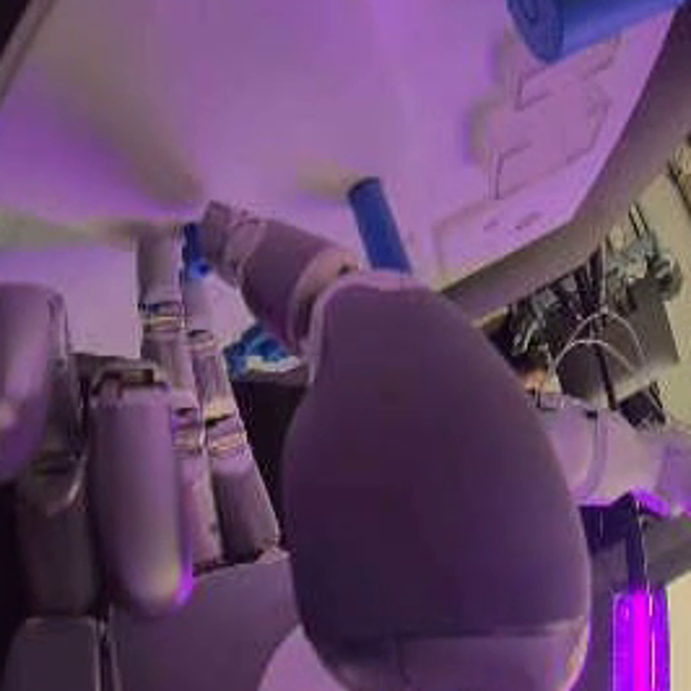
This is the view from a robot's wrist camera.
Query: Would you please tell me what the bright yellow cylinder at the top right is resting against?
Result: The cylinder at the top right is blue, not yellow, and it appears to be against the pale panel.
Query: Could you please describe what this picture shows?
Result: A robotic hand with jointed fingers reaches toward a pale panel with blue cylindrical pegs, all under purplish lighting.
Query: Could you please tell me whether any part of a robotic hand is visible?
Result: Yes, it is.
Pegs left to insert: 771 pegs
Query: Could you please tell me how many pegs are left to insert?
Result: 771 pegs
Query: Give the range difference of the small blue peg at (380, 224) relative to pixel (422, 3). Give it in meters.
Result: around 0.050 meters
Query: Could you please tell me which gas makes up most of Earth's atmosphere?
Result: Nitrogen
